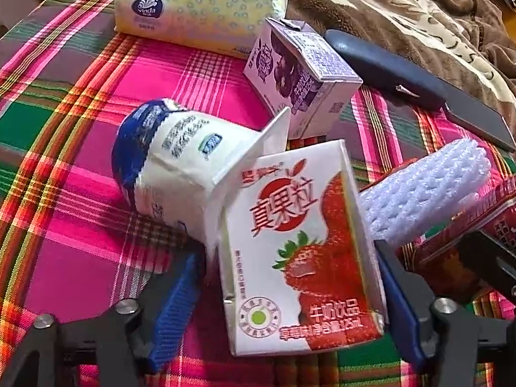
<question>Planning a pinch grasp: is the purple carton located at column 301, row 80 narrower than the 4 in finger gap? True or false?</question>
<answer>true</answer>
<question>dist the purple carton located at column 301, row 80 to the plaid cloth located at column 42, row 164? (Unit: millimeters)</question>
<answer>147 mm</answer>
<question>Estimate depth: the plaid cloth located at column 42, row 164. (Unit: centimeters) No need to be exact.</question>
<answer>12 cm</answer>
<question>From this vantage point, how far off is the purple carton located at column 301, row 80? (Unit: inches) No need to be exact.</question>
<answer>7 in</answer>
